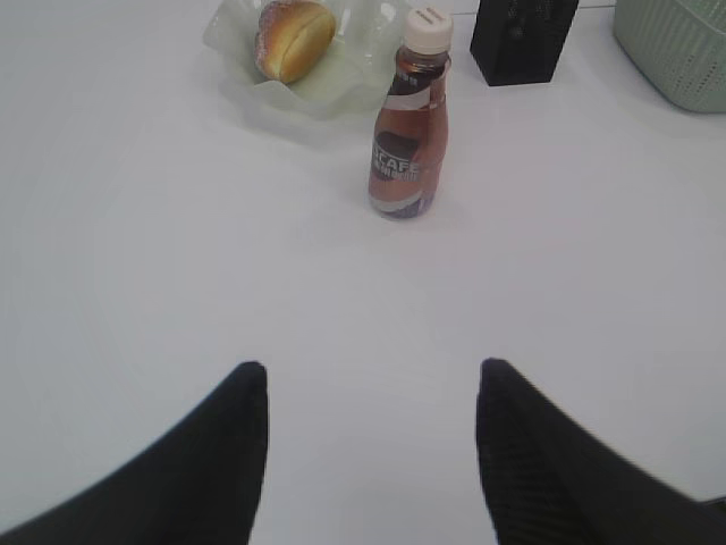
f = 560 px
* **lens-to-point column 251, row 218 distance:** 0.434 m.
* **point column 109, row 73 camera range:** 0.532 m.
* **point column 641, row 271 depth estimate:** 0.432 m.
